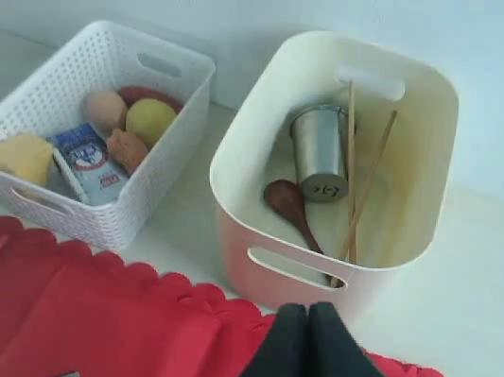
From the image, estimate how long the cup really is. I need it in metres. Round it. 0.10
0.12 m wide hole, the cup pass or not Yes.
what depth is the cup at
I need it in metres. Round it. 0.48
